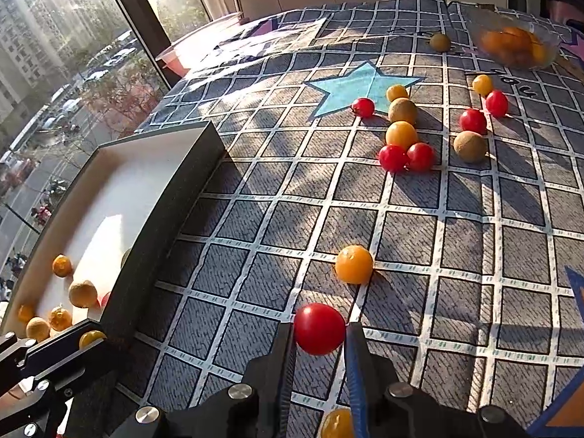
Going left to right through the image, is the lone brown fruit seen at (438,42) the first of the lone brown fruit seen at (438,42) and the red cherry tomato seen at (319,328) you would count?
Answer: no
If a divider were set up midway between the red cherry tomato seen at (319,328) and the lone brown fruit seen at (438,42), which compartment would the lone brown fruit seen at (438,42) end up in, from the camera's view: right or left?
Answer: right
